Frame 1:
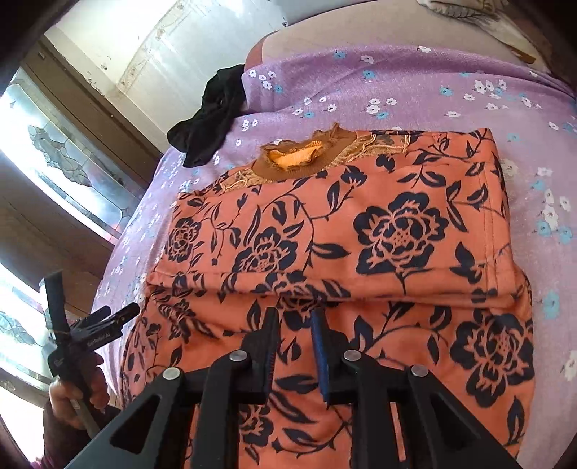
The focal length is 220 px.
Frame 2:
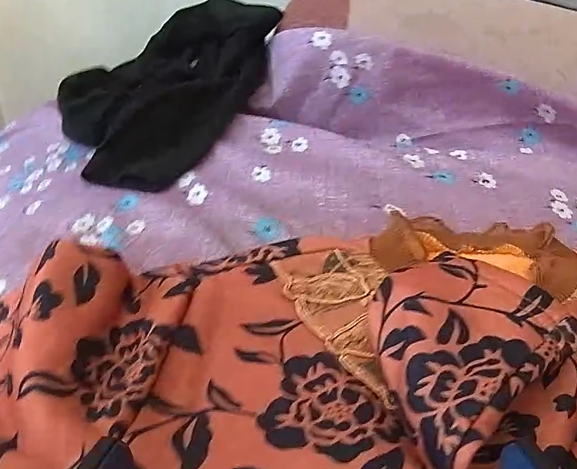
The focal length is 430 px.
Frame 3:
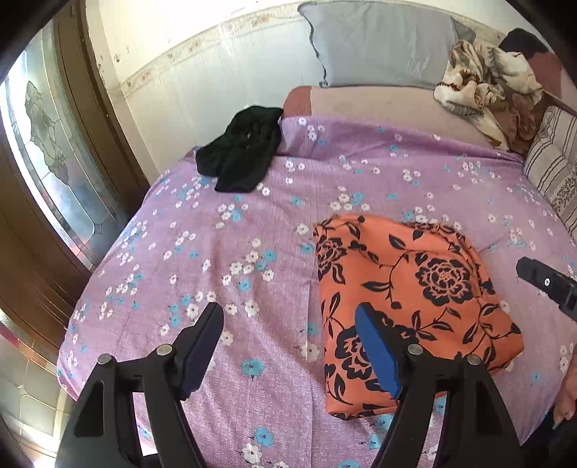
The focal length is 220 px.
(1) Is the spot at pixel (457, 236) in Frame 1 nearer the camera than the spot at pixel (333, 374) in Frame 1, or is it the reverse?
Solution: The spot at pixel (333, 374) in Frame 1.
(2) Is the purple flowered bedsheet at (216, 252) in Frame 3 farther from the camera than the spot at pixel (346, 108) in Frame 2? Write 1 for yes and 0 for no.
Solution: 0
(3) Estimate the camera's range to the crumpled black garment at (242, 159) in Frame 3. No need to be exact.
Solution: 556 mm.
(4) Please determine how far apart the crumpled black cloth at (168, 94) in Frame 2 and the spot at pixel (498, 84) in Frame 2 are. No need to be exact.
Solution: 366 mm.
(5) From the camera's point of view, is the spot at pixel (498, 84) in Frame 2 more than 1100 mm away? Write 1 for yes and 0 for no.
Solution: 0
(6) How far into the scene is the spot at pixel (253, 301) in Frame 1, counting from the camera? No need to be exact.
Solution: 205 mm.
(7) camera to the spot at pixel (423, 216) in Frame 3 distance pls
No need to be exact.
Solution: 363 mm.
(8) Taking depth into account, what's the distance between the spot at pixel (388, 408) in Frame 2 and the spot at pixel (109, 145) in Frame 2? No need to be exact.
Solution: 397 mm.
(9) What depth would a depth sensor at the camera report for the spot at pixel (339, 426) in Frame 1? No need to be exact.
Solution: 112 mm.
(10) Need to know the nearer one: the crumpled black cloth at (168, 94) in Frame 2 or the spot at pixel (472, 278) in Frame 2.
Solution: The spot at pixel (472, 278) in Frame 2.
